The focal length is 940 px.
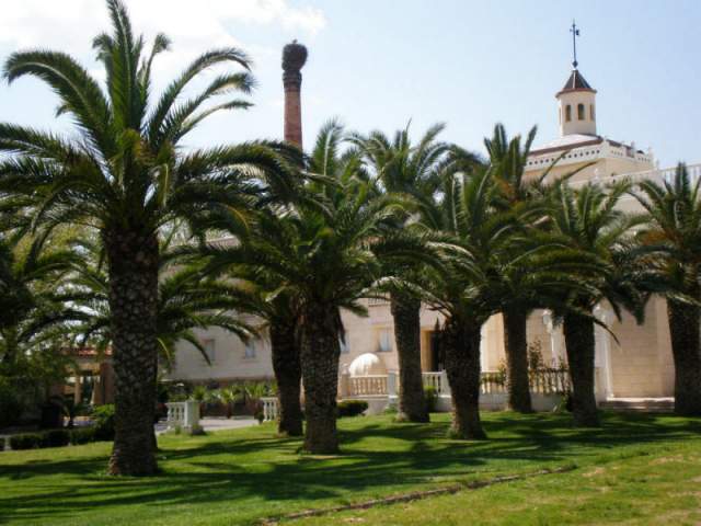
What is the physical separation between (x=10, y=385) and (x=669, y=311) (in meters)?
20.6

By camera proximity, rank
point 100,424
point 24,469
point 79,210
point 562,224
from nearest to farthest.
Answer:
point 79,210
point 24,469
point 562,224
point 100,424

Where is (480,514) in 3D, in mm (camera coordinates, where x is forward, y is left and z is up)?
(11195, -1551, -3004)

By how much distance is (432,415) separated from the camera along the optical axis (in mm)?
30281

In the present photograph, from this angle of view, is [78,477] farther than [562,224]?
No

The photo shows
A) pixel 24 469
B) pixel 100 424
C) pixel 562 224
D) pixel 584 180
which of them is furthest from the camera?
pixel 584 180

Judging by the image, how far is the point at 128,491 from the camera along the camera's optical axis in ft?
48.7

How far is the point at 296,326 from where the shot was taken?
24.8 metres

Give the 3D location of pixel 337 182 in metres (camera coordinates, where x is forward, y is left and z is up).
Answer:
(18.73, 0.25, 1.61)

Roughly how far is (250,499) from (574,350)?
1352cm

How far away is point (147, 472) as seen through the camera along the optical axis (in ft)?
55.8

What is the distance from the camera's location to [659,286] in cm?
2408

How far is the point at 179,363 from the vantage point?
51.3 metres

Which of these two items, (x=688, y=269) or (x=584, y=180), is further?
(x=584, y=180)

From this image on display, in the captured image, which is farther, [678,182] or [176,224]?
[678,182]

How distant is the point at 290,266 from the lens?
63.1ft

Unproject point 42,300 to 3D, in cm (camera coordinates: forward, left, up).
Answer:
(2175, 716, -88)

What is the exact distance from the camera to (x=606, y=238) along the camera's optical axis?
79.4ft

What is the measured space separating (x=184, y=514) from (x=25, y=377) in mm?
19312

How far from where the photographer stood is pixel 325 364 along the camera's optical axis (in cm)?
1994

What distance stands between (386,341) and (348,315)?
7.27 ft

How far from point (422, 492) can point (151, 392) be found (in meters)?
7.31

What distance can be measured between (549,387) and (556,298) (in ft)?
24.7
